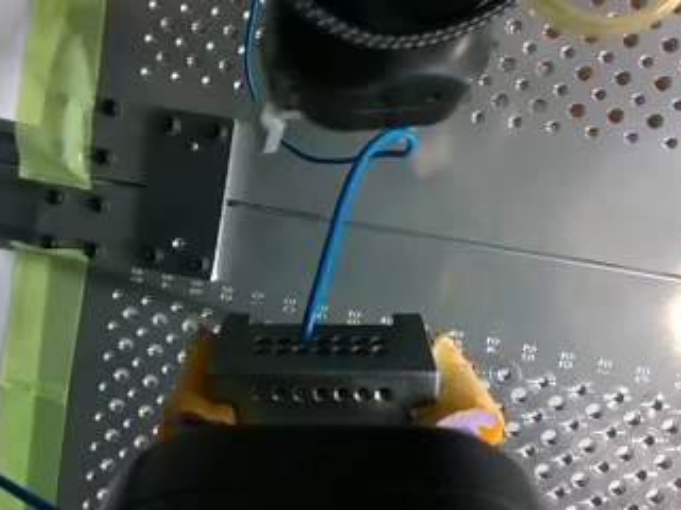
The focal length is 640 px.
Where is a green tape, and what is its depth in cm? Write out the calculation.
Location: (50, 270)
Edges: (1, 367), (69, 376)
Size in pixels = √((69 − 1)² + (376 − 367)²) = 69 px
Physical size ≈ 4.8 cm
Depth = focal length × physical size / size in pixels = 640 × 4.8 / 69 = 44.5 cm
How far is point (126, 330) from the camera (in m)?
0.406
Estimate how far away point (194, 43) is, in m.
0.385
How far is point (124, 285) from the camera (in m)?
0.404
